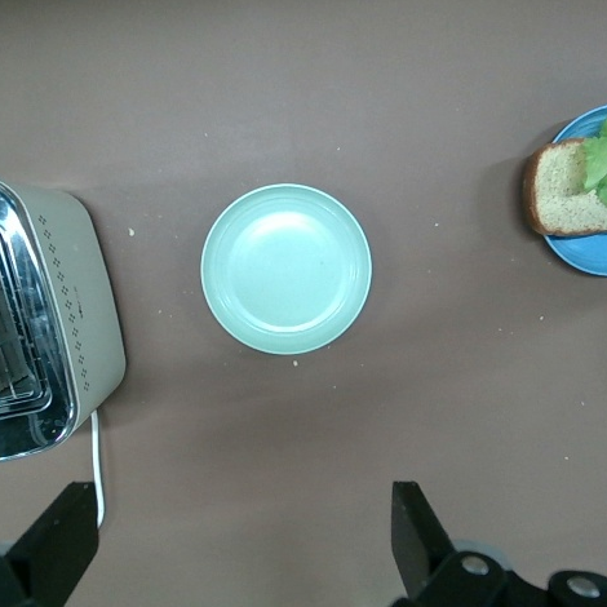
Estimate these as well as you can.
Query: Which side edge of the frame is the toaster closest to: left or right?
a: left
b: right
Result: a
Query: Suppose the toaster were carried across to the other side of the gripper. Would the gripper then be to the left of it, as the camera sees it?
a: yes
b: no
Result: a
